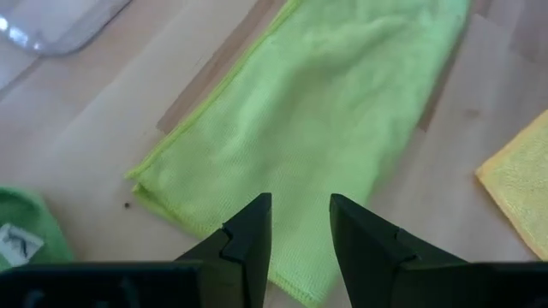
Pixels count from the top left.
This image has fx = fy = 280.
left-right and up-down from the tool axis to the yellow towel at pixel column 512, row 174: right: 17.8 centimetres / down: 3.3 centimetres
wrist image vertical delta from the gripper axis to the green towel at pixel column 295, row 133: up: 0.2 centimetres
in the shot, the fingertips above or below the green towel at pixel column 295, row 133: below
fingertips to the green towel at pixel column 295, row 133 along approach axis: 9.9 centimetres
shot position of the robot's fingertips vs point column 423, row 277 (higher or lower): higher
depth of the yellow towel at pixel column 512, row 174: 21.9 centimetres
